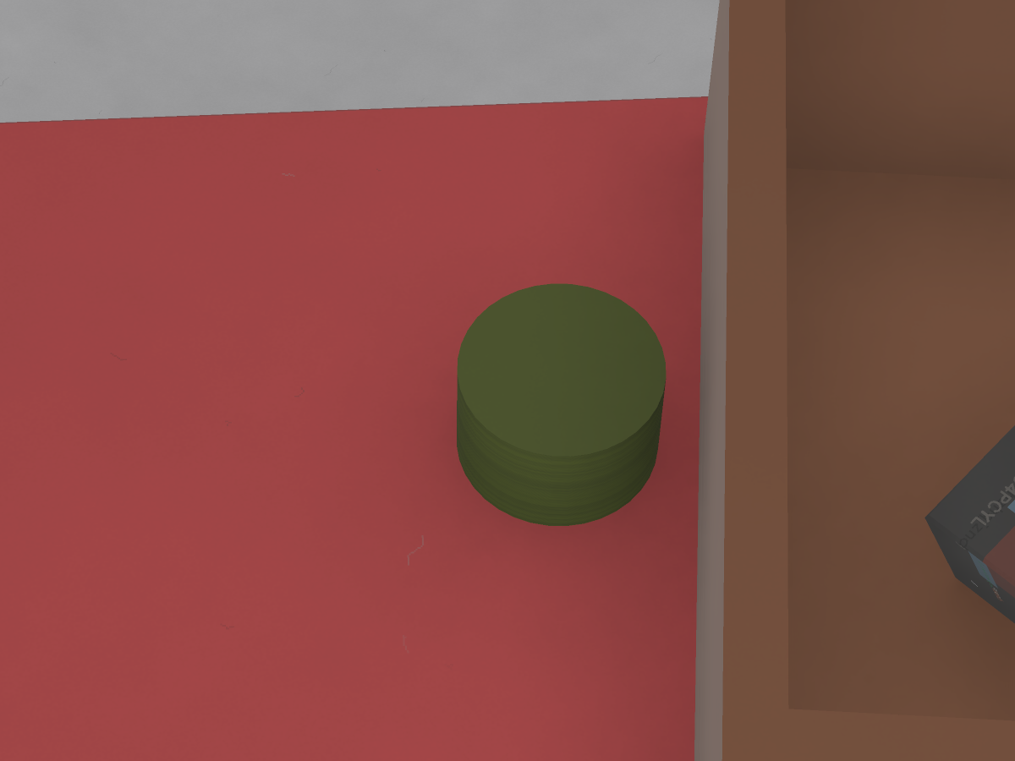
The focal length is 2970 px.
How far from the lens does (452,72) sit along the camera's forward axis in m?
1.234

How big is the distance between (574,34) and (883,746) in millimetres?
734

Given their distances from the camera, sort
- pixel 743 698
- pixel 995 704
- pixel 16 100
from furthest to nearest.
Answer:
pixel 16 100 → pixel 995 704 → pixel 743 698

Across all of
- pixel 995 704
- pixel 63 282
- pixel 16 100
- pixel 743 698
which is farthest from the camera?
pixel 16 100

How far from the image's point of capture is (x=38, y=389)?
2.111 feet

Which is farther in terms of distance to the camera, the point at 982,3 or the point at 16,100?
the point at 16,100

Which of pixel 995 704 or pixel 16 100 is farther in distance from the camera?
pixel 16 100

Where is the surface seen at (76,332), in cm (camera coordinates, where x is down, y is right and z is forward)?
(-1.0, -9.5, 65.2)

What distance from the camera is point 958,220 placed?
2.199 feet

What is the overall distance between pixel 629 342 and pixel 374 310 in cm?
6.7

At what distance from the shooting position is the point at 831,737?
0.516 meters

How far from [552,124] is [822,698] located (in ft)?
0.524

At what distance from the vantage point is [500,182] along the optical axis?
2.223ft

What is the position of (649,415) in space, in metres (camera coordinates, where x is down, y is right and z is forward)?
(0.007, 0.029, 0.610)

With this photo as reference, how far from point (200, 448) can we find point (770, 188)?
139 millimetres

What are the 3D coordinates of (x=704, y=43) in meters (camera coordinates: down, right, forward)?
(-0.139, 0.081, 1.228)

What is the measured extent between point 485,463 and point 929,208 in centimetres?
12.7

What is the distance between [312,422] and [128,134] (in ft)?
0.298

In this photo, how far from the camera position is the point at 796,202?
67.2 cm

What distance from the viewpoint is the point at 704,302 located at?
648mm

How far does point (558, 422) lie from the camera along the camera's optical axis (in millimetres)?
608

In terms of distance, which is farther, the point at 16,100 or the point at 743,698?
the point at 16,100

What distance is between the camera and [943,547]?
1.982 ft
